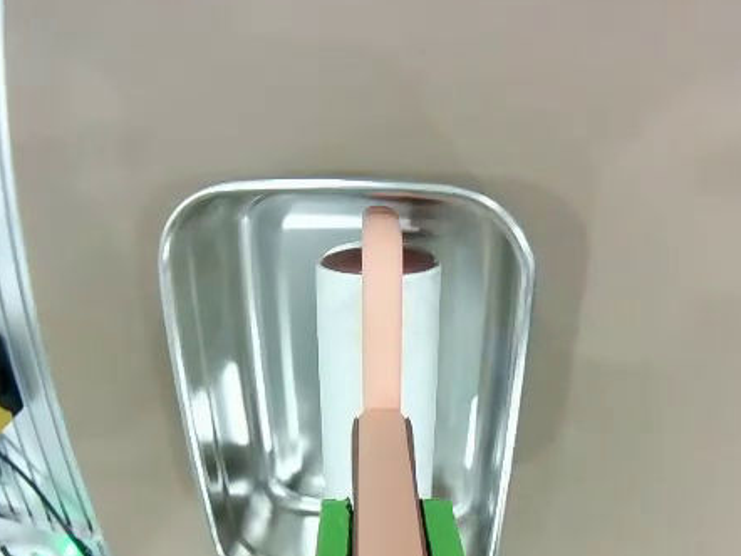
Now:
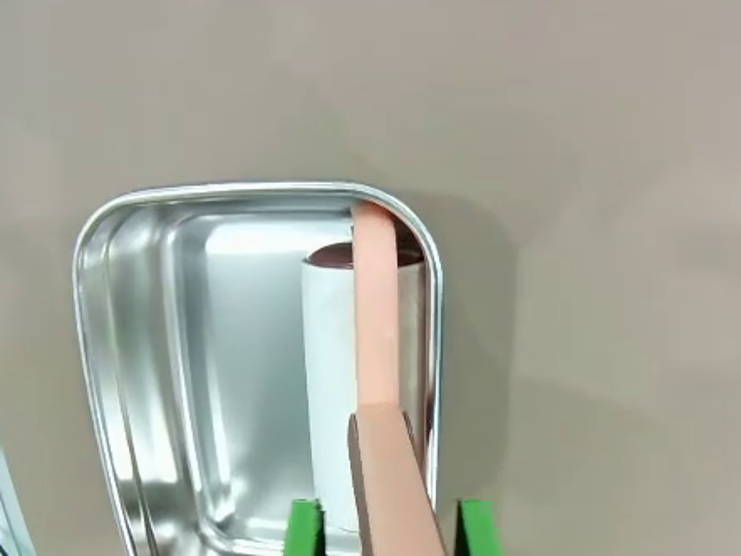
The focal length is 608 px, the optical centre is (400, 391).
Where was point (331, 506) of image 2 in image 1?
hidden
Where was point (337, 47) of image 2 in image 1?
[419, 30]
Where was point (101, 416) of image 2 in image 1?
[183, 383]
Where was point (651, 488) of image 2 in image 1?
[691, 455]
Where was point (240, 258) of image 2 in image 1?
[317, 232]
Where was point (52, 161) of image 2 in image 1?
[117, 130]
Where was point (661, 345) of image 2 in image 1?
[711, 329]
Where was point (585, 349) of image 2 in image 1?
[643, 329]
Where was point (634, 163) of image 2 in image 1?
[700, 160]
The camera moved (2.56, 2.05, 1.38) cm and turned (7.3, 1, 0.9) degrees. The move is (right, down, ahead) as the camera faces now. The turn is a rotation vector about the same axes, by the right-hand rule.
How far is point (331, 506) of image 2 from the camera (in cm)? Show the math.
Match in image 1: hidden, so can't triangulate
Estimated depth: about 22.9 cm
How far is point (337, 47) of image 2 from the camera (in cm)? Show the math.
Match in image 1: (419, 30)
Lens distortion: too large to triangulate
Estimated depth: about 20.6 cm
